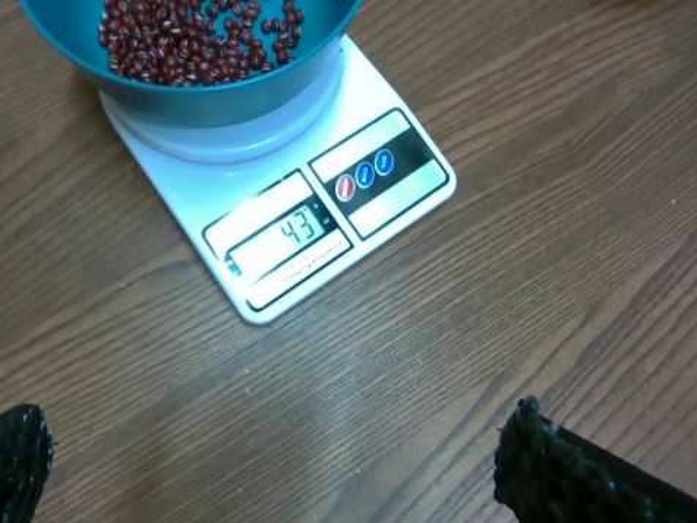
does the gripper's pointing line pass within 1.4 centimeters of the scale at x=324, y=220
Write 1 for yes and 0 for no.
0
What's the horizontal offset of the bowl at x=196, y=100 from the tool tip in this view? Use a full sentence.
The side-to-side move that centers the gripper on the bowl at x=196, y=100 is 3.6 centimeters to the left.
Please tell me if, in the camera image, the end effector must shift up or down to be aimed at the bowl at x=196, y=100. Use a full sentence.
In the wrist camera frame, the gripper points at the bowl at x=196, y=100 by going up.
How far does the TCP still need to travel forward to reach the level of the scale at x=324, y=220? Use a full sentence.
The gripper's remaining advance to be level with the scale at x=324, y=220 is 18.2 centimeters.
remaining end effector advance to the bowl at x=196, y=100? Use a full sentence.
Along the gripper's pointing direction, the bowl at x=196, y=100 lies ahead of the fingertips by 14.1 centimeters.
